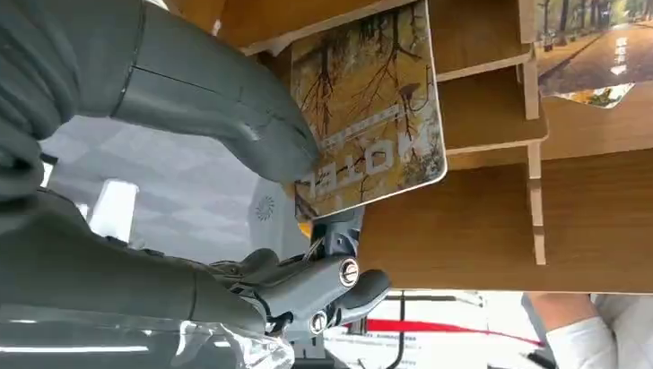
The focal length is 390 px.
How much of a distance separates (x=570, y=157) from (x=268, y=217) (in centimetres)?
120.7

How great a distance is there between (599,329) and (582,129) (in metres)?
0.701

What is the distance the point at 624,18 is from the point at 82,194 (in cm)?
347.2

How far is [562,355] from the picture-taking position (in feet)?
2.313

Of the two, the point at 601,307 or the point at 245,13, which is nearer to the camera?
the point at 245,13

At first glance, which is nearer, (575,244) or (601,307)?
(575,244)

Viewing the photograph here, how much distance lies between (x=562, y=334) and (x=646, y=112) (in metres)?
0.686

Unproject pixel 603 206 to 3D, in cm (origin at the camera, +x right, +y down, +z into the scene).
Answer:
(11.6, 0.9, 16.7)

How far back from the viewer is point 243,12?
13.0 centimetres

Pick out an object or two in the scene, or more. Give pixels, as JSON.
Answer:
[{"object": "word HOTEL", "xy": [378, 157]}]

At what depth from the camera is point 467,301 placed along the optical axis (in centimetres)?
520.8

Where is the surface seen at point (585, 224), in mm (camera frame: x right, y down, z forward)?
(109, 17, 167)

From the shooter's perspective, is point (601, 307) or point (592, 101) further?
point (601, 307)

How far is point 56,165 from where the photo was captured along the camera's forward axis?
96.52 inches

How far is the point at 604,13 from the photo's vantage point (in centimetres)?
13.0

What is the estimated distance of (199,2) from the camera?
0.126 metres

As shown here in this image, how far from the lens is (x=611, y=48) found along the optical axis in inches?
5.33

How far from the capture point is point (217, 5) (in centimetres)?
13.3
